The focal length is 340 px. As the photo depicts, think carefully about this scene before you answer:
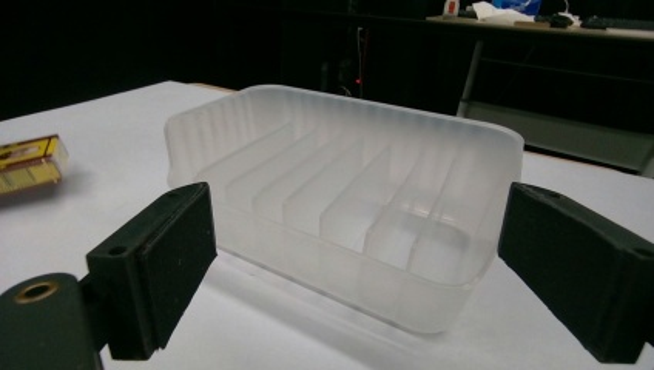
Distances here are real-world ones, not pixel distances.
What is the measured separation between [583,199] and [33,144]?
0.538m

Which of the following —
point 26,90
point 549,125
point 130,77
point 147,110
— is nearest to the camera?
point 147,110

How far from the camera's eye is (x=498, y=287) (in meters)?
0.238

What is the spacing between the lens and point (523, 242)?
0.091 m

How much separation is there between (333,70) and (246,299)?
1.962 m

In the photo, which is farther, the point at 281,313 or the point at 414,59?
the point at 414,59

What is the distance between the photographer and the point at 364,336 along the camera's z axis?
7.95 inches

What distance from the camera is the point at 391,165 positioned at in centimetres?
29.9

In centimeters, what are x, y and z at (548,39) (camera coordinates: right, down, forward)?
(61.7, -40.7, 92.0)

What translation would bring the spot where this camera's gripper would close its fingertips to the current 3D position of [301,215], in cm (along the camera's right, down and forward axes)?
(-2.5, 1.1, 11.4)

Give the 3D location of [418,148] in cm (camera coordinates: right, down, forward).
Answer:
(7.9, -3.1, 28.2)

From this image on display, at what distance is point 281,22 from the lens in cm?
152.4

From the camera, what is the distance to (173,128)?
9.90 inches

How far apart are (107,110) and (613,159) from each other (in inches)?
71.33

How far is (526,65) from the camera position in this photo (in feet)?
4.806

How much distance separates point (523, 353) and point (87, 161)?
1.487 ft

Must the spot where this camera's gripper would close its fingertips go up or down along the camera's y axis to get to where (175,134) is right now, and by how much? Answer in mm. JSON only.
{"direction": "up", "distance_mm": 47}

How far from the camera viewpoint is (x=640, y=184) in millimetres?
371

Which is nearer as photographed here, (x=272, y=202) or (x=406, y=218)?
(x=272, y=202)

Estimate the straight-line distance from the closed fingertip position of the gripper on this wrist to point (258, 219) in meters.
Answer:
0.116

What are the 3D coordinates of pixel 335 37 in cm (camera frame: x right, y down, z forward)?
(5.7, -85.4, 192.2)

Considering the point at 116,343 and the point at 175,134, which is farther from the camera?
the point at 175,134

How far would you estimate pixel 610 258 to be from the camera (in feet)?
0.216

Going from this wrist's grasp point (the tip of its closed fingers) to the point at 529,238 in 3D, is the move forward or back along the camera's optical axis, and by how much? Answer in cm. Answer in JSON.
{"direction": "back", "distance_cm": 2.4}

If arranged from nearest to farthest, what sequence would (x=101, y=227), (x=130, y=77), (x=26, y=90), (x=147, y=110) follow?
(x=101, y=227), (x=147, y=110), (x=26, y=90), (x=130, y=77)

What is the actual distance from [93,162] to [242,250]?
257 mm
